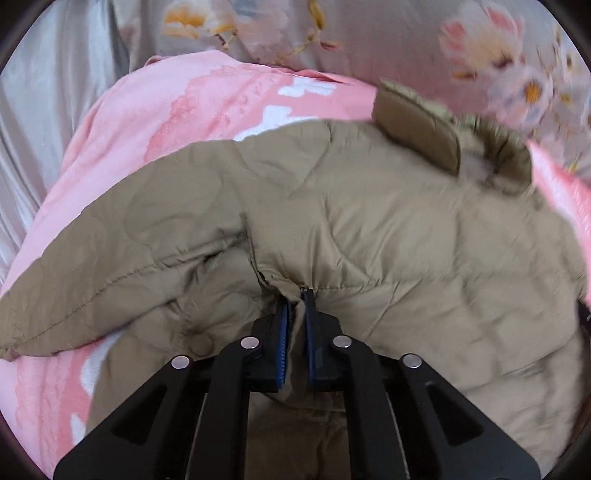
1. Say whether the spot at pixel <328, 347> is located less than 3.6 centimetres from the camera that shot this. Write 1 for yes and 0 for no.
0
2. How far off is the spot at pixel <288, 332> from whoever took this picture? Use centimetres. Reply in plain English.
The spot at pixel <288, 332> sits 9.5 centimetres from the camera.
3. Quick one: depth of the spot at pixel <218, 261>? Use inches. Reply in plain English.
The distance between the lens and the spot at pixel <218, 261> is 5.2 inches.
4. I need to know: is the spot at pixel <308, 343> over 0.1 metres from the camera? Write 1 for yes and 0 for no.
0
